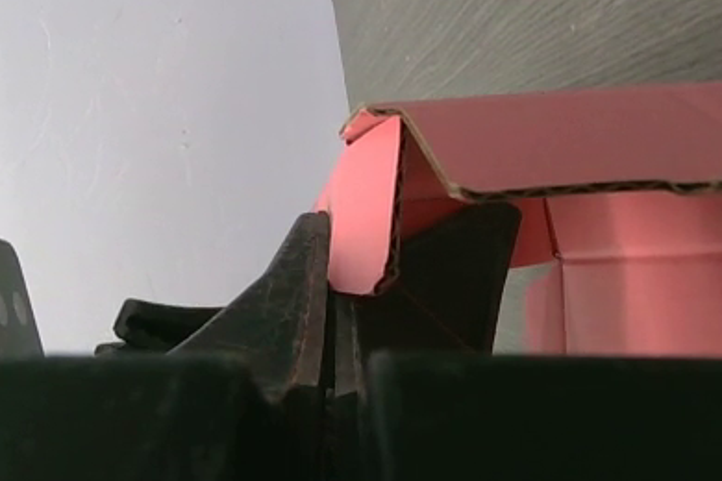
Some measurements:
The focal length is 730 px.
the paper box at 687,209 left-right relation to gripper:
right
